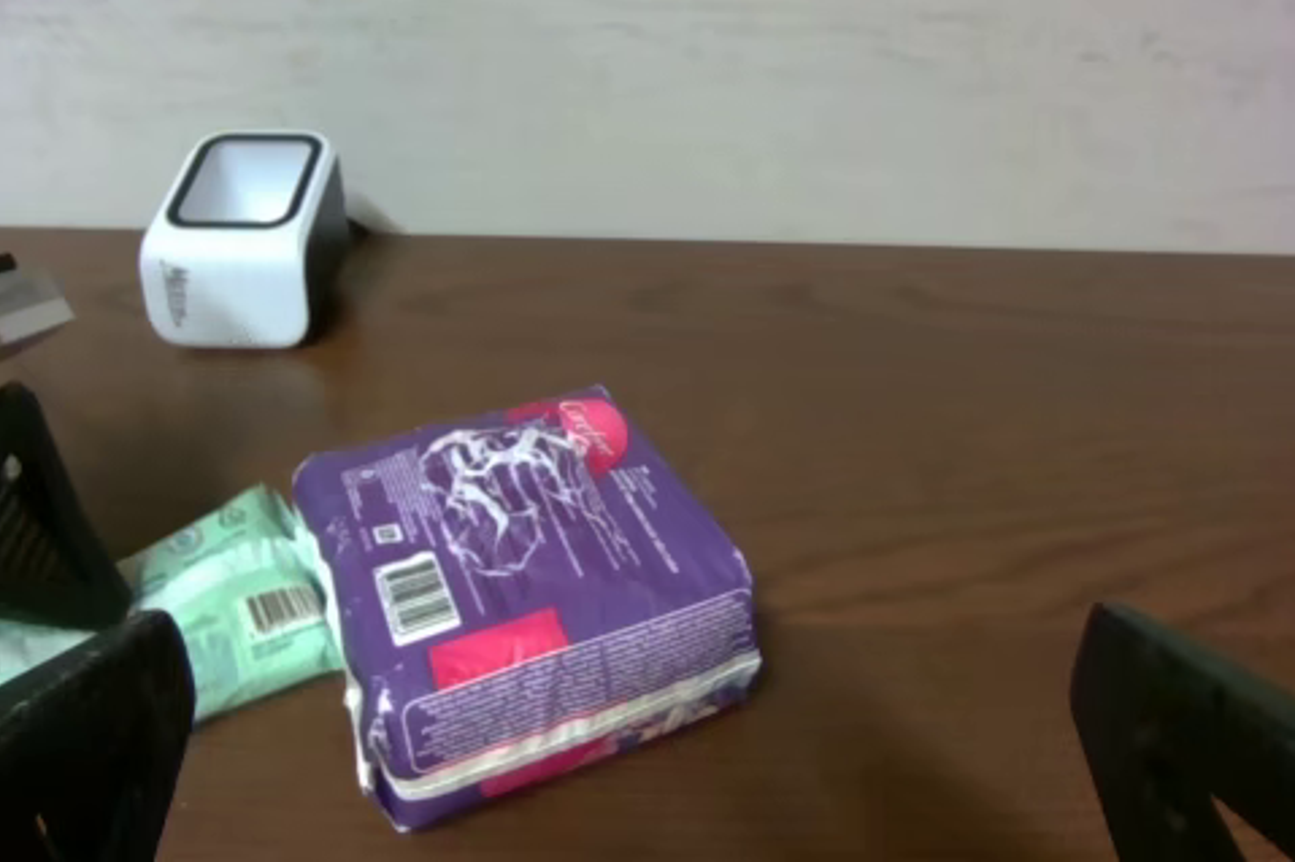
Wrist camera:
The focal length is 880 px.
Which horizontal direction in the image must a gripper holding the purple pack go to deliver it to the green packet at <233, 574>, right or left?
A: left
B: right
A
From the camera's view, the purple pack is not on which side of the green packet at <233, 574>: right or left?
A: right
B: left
B
